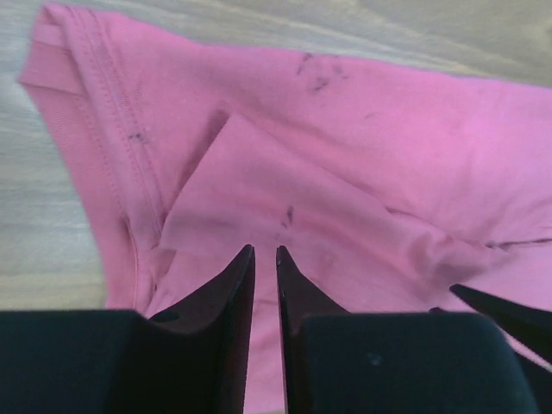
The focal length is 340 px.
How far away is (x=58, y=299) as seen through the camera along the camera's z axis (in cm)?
18.0

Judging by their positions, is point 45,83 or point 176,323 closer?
point 176,323

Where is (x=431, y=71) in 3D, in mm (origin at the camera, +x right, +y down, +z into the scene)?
(93, -85, 203)

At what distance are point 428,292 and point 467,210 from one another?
67mm

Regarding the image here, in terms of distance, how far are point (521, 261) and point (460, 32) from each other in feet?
0.628

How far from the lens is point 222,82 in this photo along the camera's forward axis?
169mm

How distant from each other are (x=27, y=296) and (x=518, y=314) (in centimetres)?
25.7

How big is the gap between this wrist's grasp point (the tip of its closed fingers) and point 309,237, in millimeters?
68

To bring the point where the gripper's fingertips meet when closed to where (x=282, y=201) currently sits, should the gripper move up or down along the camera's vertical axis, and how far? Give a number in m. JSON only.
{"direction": "up", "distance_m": 0.022}

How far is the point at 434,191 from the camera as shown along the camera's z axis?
0.231 m

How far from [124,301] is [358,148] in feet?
0.538

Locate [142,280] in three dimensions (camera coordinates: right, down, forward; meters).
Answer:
(-0.076, 0.039, 0.189)

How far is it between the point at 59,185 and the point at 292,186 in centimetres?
12.0

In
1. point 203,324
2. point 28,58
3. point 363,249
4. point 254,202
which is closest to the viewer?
point 203,324

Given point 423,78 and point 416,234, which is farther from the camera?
point 416,234

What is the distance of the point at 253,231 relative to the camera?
0.201m

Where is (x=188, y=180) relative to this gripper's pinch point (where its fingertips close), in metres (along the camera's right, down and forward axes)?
(-0.042, -0.033, 0.029)

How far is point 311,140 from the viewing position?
0.643 feet

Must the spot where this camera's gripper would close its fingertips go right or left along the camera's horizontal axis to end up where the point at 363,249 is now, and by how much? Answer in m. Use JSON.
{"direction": "right", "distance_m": 0.063}

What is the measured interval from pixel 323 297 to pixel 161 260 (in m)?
0.126

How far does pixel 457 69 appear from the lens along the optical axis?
208 mm

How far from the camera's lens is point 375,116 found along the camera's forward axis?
0.201m

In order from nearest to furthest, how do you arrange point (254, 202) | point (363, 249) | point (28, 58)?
1. point (28, 58)
2. point (254, 202)
3. point (363, 249)

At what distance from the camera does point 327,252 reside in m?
0.220

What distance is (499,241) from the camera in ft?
0.856

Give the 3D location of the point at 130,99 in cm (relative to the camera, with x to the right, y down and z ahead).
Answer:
(-7.0, -5.3, 15.8)

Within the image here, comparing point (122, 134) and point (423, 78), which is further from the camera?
point (423, 78)
